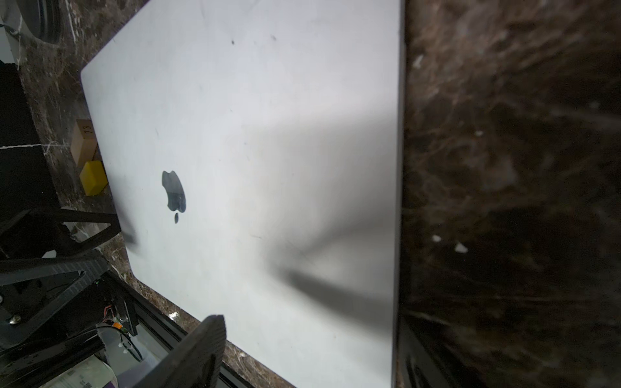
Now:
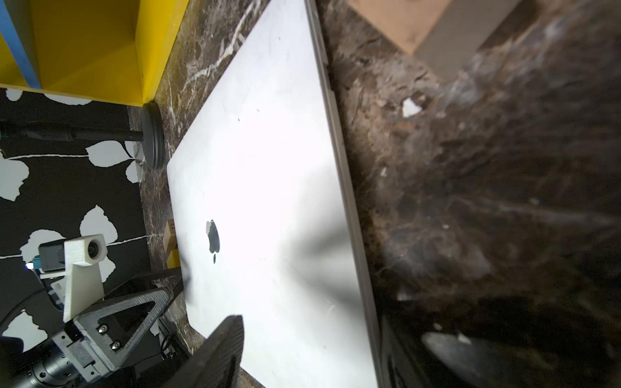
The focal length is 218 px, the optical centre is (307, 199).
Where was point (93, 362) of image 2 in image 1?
out of view
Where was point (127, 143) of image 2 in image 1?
out of view
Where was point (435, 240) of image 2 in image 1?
[460, 149]
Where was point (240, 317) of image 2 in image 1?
moved
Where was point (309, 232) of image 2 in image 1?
[305, 134]
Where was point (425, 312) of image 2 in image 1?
[426, 225]
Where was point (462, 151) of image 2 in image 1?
[531, 38]
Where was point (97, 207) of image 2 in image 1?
out of view
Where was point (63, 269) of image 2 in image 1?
out of view
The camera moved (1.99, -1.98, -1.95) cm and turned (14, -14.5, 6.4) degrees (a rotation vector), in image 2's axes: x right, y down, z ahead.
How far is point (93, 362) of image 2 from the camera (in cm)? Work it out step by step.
Same point in image 1: out of view, so can't triangulate
Depth ≈ 21.4 cm
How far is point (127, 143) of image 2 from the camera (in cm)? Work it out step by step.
Same point in image 1: out of view, so can't triangulate
Depth ≈ 66.3 cm
